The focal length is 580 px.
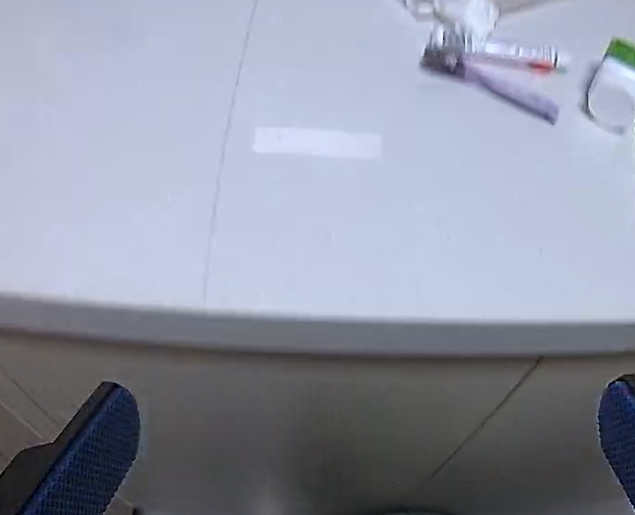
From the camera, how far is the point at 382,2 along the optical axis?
0.436m

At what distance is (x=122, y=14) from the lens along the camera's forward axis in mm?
412

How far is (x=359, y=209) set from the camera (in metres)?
0.308

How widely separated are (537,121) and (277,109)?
0.173 meters

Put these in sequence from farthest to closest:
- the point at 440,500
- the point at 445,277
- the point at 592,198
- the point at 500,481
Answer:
the point at 440,500, the point at 500,481, the point at 592,198, the point at 445,277

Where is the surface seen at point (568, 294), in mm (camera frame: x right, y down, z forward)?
(131, 20, 281)

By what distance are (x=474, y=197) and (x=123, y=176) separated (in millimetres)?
200

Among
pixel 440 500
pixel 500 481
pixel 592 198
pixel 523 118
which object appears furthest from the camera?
pixel 440 500

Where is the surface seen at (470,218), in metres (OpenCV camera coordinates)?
(0.084, -0.021, 0.308)

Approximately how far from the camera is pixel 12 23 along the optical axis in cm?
40.6

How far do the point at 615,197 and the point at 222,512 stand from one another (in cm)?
75.1

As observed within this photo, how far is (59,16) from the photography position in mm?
412

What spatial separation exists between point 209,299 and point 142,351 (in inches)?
3.58

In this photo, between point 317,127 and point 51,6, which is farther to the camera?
point 51,6

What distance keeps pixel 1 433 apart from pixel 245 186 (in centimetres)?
35.8

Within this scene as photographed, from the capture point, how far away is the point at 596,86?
34.8cm

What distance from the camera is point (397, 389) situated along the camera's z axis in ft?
1.255

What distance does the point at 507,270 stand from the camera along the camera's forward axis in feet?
0.947

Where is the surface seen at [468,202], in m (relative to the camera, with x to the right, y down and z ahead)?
(0.084, -0.031, 0.314)

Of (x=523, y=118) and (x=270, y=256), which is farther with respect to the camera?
(x=523, y=118)

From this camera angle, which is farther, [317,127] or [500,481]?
[500,481]

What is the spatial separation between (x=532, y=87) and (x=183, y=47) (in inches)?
10.05

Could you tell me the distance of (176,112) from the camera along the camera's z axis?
34.5 centimetres
